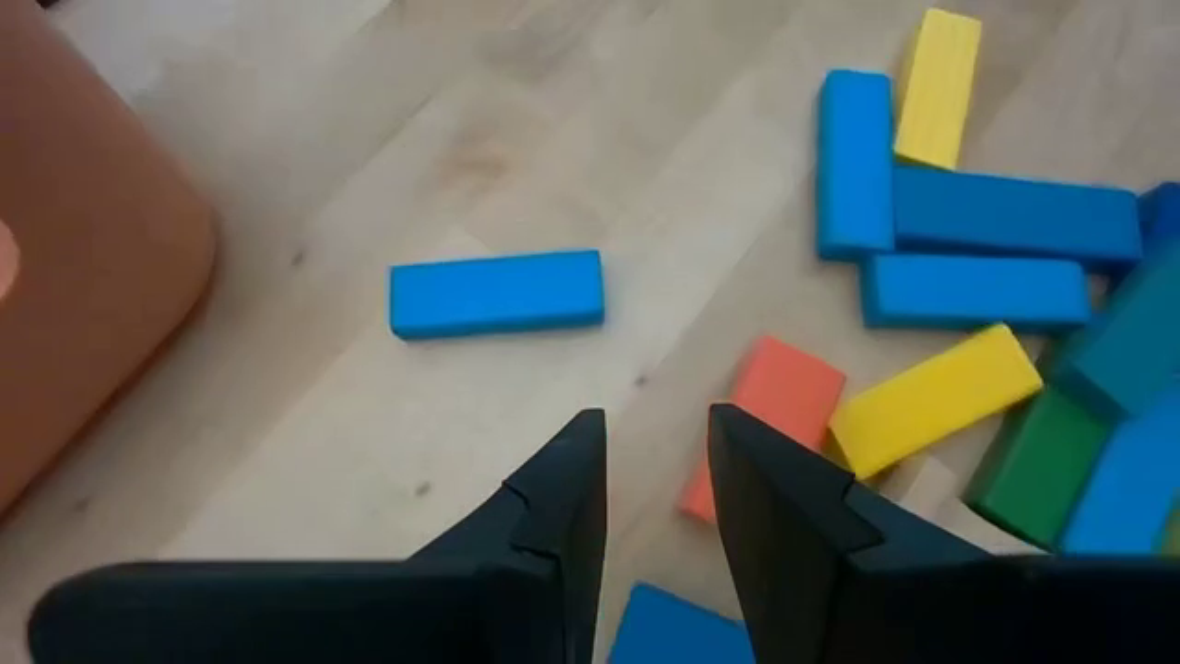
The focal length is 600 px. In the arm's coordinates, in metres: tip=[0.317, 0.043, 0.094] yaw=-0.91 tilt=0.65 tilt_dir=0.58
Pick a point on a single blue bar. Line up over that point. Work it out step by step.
Single blue bar: pixel (496, 294)
Where the gripper would land: (607, 479)
Error right in the picture ~ -0.040 m
Error up in the picture ~ 0.061 m
Picture right, in the arm's axes = (cos(yaw), sin(yaw)) = (cos(-0.91), sin(-0.91)) = (0.614, -0.790)
Picture up, in the arm's axes = (-sin(yaw), cos(yaw)) = (0.790, 0.614)
Move = error right * picture right + error up * picture up = -0.040 * (0.614, -0.790) + 0.061 * (0.790, 0.614) = (0.024, 0.069) m
Goal = tip + move = (0.317, 0.043) + (0.024, 0.069) = (0.341, 0.112) m
Distance to move = sqrt(0.024**2 + 0.069**2) = 0.073 m
Lined up to begin with (within 0.02 m)? 0.073 >= 0.02, so no
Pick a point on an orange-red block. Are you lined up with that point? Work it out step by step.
Orange-red block: pixel (790, 390)
Where the gripper would land: (607, 479)
Error right in the picture ~ 0.054 m
Error up in the picture ~ 0.026 m
Picture right, in the arm's axes = (cos(yaw), sin(yaw)) = (cos(-0.91), sin(-0.91)) = (0.614, -0.790)
Picture up, in the arm's axes = (-sin(yaw), cos(yaw)) = (0.790, 0.614)
Move = error right * picture right + error up * picture up = 0.054 * (0.614, -0.790) + 0.026 * (0.790, 0.614) = (0.054, -0.027) m
Goal = tip + move = (0.317, 0.043) + (0.054, -0.027) = (0.371, 0.016) m
Distance to move = sqrt(0.054**2 + (-0.027)**2) = 0.060 m
Lined up (within 0.02 m)? 0.060 >= 0.02, so no
